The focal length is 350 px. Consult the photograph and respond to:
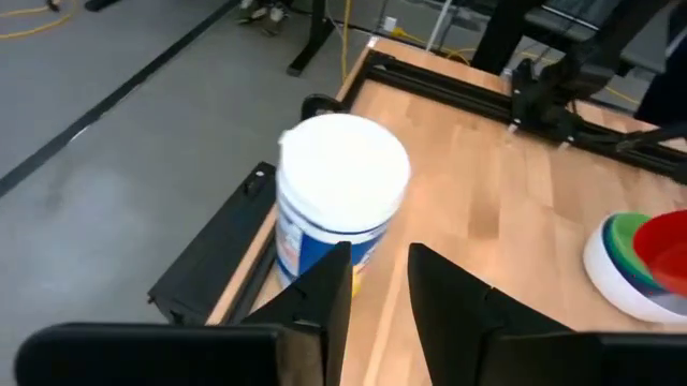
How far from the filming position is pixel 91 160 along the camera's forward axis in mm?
1552

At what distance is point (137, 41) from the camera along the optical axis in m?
2.14

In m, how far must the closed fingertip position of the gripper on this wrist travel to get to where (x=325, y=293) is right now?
0.04

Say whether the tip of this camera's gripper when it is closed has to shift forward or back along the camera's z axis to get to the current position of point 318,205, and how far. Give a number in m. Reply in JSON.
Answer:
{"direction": "forward", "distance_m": 0.146}

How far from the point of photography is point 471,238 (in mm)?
511

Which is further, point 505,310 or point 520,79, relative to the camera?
point 520,79

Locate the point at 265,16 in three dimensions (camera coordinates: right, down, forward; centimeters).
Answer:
(-56.4, -125.9, 240.7)

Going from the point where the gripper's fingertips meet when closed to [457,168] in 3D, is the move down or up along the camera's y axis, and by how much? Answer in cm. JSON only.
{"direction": "up", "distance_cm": 6.8}

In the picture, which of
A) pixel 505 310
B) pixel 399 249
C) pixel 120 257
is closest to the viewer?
pixel 505 310

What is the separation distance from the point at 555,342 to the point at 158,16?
292.6cm

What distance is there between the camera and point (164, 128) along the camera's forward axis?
1734 mm

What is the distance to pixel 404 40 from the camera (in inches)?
97.71

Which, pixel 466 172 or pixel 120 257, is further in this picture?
pixel 120 257

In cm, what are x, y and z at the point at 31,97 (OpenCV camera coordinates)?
(-157.8, -50.2, 172.3)

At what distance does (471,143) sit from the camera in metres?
0.65

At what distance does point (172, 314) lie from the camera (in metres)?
0.76

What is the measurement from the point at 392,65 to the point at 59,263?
1370mm

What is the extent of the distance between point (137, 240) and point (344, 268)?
1.52m

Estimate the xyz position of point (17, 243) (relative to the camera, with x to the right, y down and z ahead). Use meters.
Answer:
(-1.226, 0.175, 1.282)

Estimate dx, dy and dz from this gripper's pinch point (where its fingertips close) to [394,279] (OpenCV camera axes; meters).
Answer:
(0.052, 0.088, 0.343)

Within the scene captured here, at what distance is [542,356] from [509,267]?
0.50 m

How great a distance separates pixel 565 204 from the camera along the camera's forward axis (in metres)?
0.59

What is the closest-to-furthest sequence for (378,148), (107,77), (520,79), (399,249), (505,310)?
(505,310) → (378,148) → (399,249) → (520,79) → (107,77)

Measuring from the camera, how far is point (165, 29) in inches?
88.92

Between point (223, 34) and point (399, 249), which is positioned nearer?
point (399, 249)

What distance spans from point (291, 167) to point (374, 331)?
0.24 m

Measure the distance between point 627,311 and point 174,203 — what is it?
4.988ft
